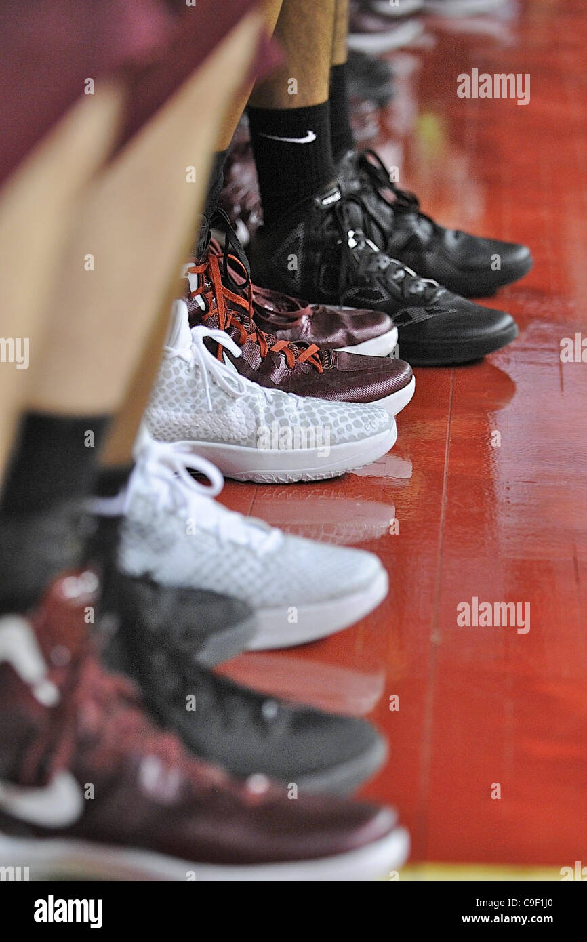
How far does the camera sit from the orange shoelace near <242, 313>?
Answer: From the look of it, the orange shoelace near <242, 313> is 179 cm from the camera.
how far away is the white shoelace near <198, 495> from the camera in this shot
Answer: In camera coordinates, the white shoelace near <198, 495> has a depth of 143 cm.
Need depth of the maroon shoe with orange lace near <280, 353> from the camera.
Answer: The maroon shoe with orange lace near <280, 353> is at a depth of 179 cm.
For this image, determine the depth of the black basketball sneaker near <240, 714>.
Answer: The depth of the black basketball sneaker near <240, 714> is 129 cm.
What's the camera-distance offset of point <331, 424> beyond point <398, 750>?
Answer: The difference in camera distance, point <331, 424> minus point <398, 750>, is 36 cm.
